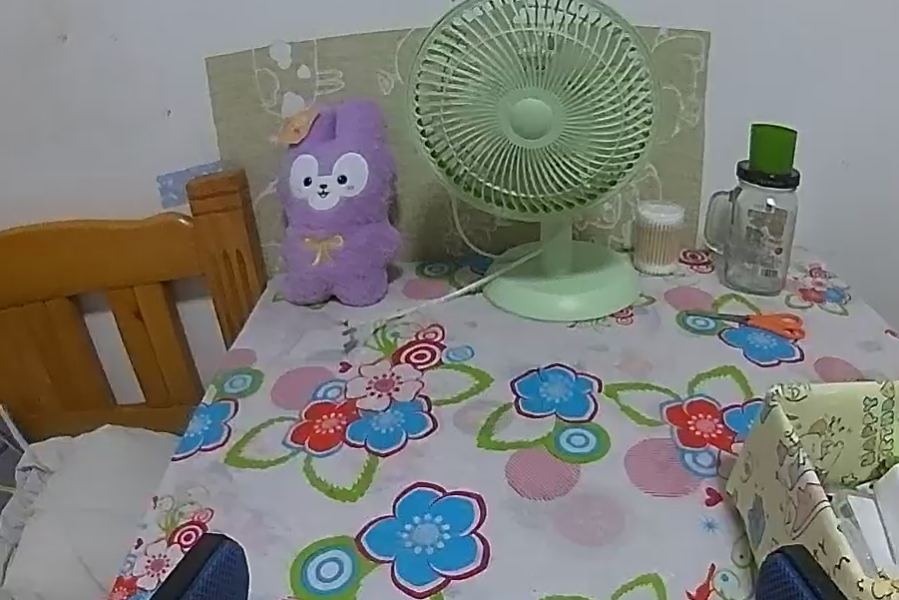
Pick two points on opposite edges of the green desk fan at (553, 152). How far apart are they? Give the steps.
Real size: about 19.3 cm
Edge pixels: (419, 140), (641, 161)
Size in the image = sqrt((641 - 419)^2 + (161 - 140)^2) = 223 px
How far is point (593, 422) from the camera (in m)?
0.474
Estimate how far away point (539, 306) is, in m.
0.618
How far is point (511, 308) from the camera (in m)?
0.632
